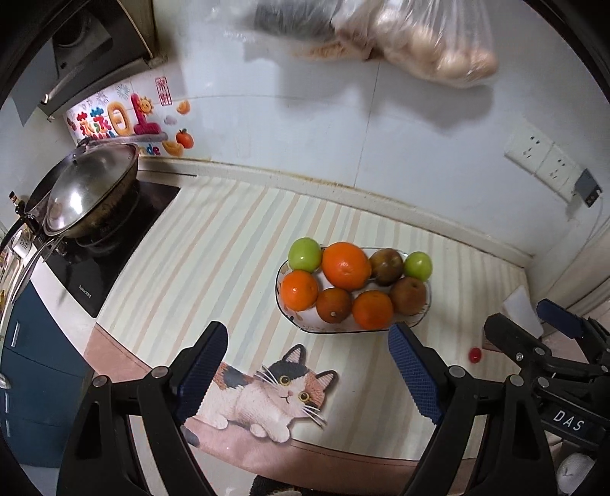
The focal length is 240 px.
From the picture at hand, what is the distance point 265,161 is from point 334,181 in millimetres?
166

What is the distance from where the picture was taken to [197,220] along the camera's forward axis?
1.606ft

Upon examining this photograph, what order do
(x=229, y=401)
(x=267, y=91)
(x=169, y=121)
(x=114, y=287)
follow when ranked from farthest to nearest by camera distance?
(x=169, y=121) → (x=114, y=287) → (x=267, y=91) → (x=229, y=401)

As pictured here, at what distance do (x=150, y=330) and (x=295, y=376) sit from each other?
0.277 metres

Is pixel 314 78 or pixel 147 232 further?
pixel 147 232

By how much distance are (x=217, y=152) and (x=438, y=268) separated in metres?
0.585

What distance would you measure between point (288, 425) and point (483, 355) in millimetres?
389

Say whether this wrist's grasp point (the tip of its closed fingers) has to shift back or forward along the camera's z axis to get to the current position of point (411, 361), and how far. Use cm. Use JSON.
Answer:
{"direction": "back", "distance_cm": 4.9}

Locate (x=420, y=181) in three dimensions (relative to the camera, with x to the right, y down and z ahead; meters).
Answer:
(0.233, -0.159, 0.417)

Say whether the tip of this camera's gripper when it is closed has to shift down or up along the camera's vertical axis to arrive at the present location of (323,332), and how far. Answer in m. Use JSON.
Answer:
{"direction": "down", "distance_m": 0.076}

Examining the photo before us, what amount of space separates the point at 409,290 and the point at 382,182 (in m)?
0.241

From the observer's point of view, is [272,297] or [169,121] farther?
[169,121]

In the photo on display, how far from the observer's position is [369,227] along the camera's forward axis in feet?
1.619

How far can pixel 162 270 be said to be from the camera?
1.370 feet

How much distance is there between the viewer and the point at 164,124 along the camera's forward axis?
18.05 inches

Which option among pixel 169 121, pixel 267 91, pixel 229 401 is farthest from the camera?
pixel 169 121

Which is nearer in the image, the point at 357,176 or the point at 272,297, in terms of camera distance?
the point at 272,297

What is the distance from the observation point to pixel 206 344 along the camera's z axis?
92 mm

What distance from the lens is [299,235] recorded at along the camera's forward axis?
0.475 metres

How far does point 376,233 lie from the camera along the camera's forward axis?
48.6cm

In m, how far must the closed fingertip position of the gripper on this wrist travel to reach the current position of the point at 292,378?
0.249

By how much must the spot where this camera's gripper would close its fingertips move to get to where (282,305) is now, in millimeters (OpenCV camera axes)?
(-38, 39, 234)

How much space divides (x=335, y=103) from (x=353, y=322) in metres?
0.376

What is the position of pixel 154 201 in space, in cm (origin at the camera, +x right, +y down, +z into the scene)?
(-40.9, -15.4, 51.9)

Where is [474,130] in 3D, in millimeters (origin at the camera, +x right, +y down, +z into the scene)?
(292, -223, 281)

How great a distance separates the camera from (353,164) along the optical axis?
0.442 meters

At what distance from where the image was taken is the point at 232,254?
0.445 metres
